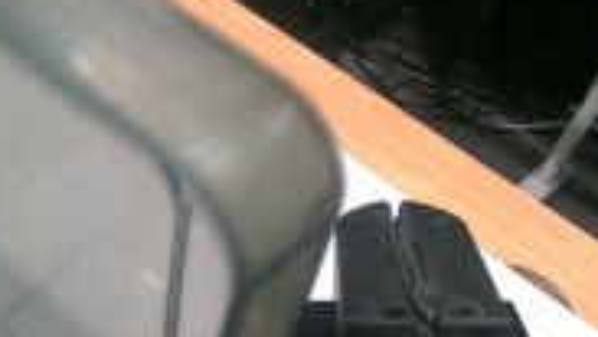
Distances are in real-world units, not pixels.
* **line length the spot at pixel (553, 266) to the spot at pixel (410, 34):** 177 cm
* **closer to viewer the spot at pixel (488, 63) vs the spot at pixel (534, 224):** the spot at pixel (534, 224)
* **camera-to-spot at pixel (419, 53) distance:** 201 cm
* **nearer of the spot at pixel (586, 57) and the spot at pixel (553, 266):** the spot at pixel (553, 266)
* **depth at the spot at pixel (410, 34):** 207 cm
